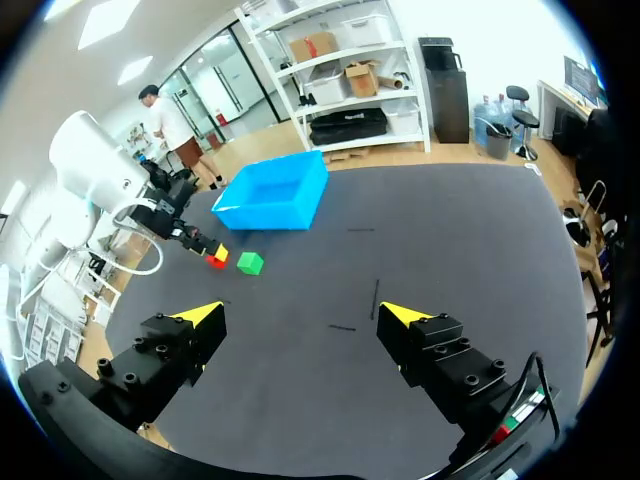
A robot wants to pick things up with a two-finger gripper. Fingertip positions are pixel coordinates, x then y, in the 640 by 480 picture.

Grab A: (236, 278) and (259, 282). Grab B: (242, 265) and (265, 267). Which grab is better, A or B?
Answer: B

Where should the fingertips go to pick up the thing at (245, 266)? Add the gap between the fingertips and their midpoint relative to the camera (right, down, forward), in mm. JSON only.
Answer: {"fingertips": [[248, 282], [259, 252]], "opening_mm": 65, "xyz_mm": [-100, 61, 373]}

